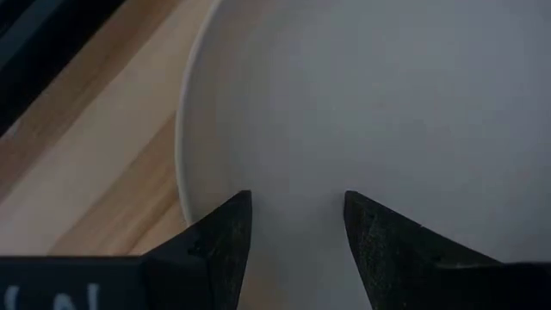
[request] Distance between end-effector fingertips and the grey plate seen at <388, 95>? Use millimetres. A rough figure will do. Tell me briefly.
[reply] That's about 53 millimeters.
